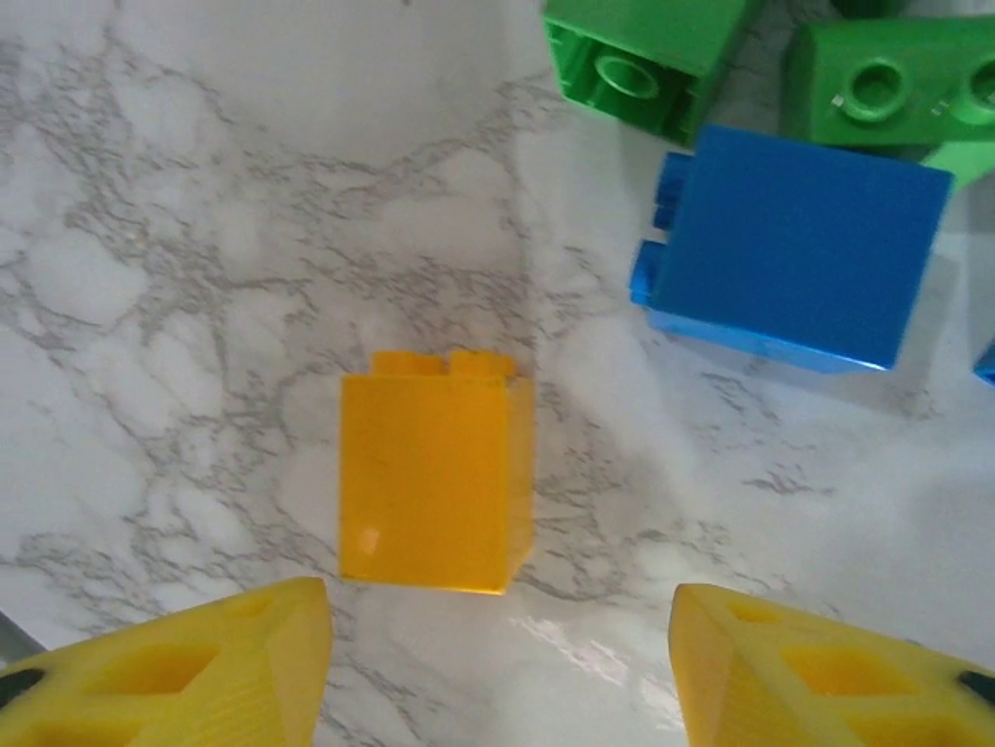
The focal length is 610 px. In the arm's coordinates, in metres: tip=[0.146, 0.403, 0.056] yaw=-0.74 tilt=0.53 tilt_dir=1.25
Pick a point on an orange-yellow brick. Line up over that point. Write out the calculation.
Orange-yellow brick: pixel (437, 436)
Going straight down, the gripper lands at: (538, 565)
Error right in the image ≈ -0.014 m
Error up in the image ≈ 0.026 m
Image right, in the arm's axes = (cos(yaw), sin(yaw)) = (cos(-0.74), sin(-0.74)) = (0.738, -0.674)
Image up, in the arm's axes = (-sin(yaw), cos(yaw)) = (0.674, 0.738)
Move = error right · image right + error up · image up = -0.014 · (0.738, -0.674) + 0.026 · (0.674, 0.738) = (0.007, 0.029) m
Goal = tip + move = (0.146, 0.403) + (0.007, 0.029) = (0.153, 0.432) m
Length of the move = √(0.007² + 0.029²) = 0.030 m
Lined up before moving (within 0.02 m)? 0.030 ≥ 0.02, so no
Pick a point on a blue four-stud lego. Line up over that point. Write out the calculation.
Blue four-stud lego: pixel (793, 260)
Going straight down, the gripper lands at: (538, 565)
Error right in the image ≈ 0.045 m
Error up in the image ≈ 0.055 m
Image right, in the arm's axes = (cos(yaw), sin(yaw)) = (cos(-0.74), sin(-0.74)) = (0.738, -0.674)
Image up, in the arm's axes = (-sin(yaw), cos(yaw)) = (0.674, 0.738)
Move = error right · image right + error up · image up = 0.045 · (0.738, -0.674) + 0.055 · (0.674, 0.738) = (0.070, 0.010) m
Goal = tip + move = (0.146, 0.403) + (0.070, 0.010) = (0.216, 0.413) m
Length of the move = √(0.070² + 0.010²) = 0.071 m
Lined up before moving (within 0.02 m)? 0.071 ≥ 0.02, so no
